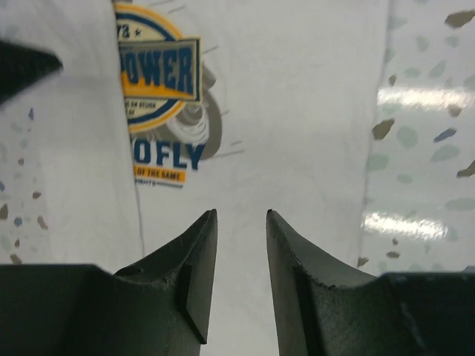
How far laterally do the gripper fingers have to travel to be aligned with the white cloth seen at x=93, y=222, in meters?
0.175 meters left.

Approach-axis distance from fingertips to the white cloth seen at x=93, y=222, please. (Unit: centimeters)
About 9.9 centimeters.

